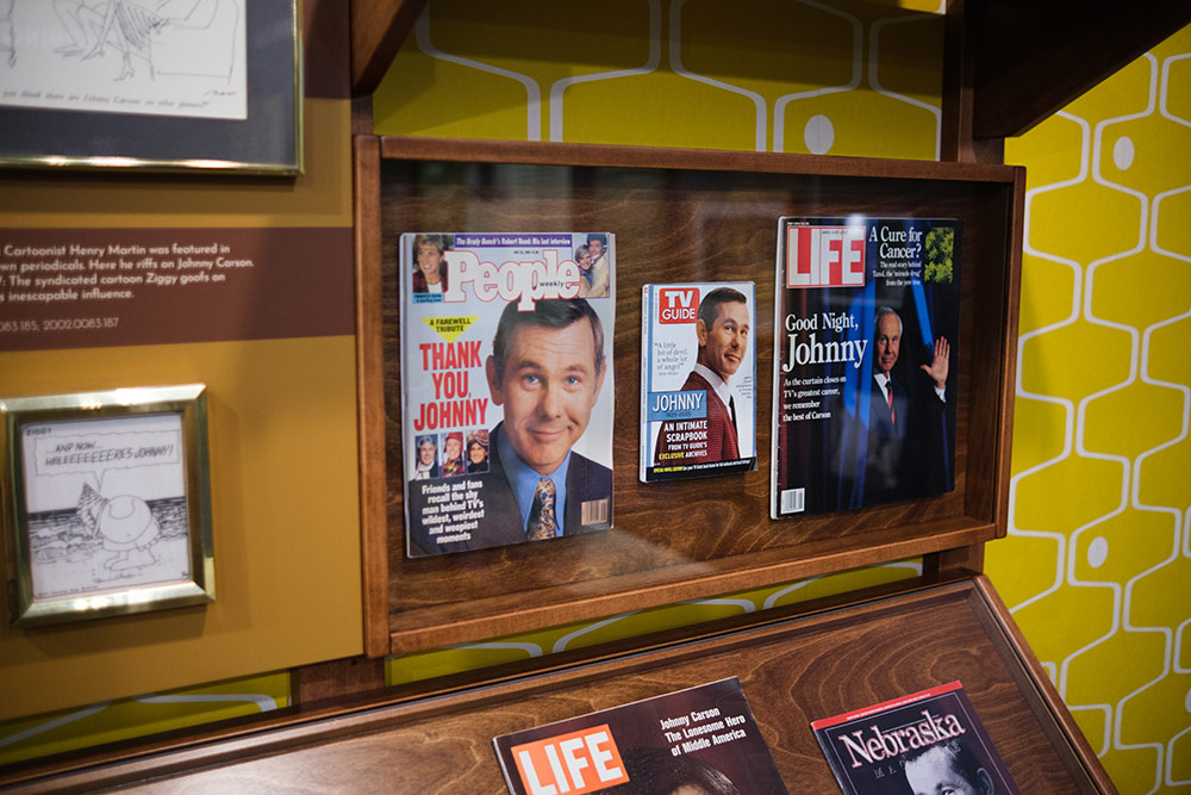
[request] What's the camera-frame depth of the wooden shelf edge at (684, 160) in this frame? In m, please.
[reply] around 1.271 meters
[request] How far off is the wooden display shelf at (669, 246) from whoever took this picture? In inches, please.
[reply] around 52.0 inches
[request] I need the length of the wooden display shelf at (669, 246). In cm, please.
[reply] around 64.8 centimeters
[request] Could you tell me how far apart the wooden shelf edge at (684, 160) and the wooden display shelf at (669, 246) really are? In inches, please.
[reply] around 3.6 inches
